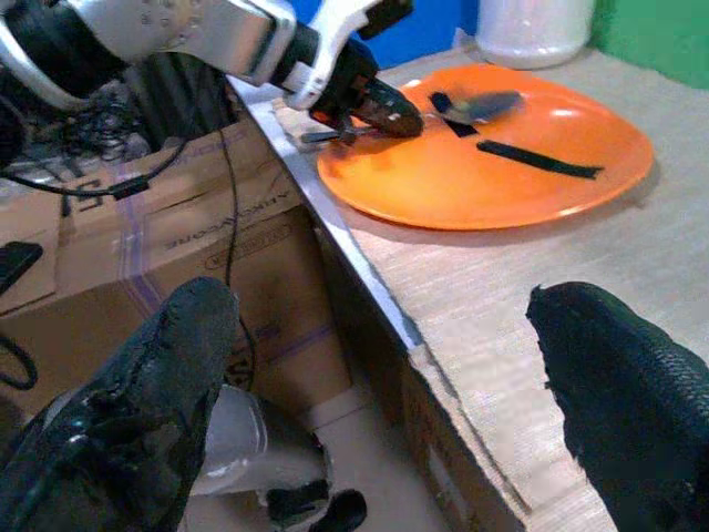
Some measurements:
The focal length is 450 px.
How far from the camera would you say the spot at pixel (655, 278) is? [cm] Roughly is fine. Just the number.
26

Depth check: which is nearer the camera, the spot at pixel (260, 443) or the spot at pixel (326, 348)?
spot at pixel (260, 443)

Find the distance between the spot at pixel (243, 274) and the camera. [cm] Roughly is fine. Just the number.
66

dist the spot at pixel (655, 278) to the spot at pixel (482, 214)? [cm] Roughly is fine. Just the number.
11

Which is nearer in depth, the spot at pixel (482, 214) or the spot at pixel (214, 160)?
spot at pixel (482, 214)

